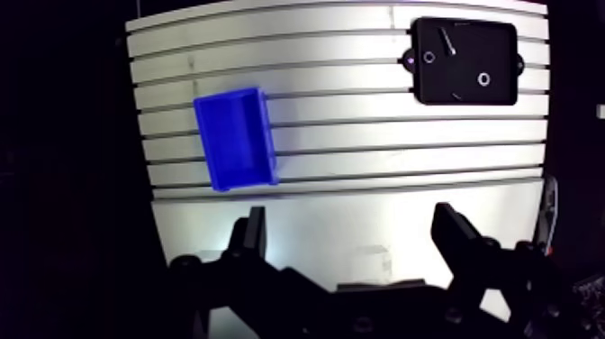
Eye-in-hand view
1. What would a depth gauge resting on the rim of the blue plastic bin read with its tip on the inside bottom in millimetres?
72 millimetres
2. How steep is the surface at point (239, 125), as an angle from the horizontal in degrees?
2 deg
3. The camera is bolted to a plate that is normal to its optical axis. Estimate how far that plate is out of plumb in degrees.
73 deg
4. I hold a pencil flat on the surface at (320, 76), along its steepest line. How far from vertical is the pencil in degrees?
90 deg
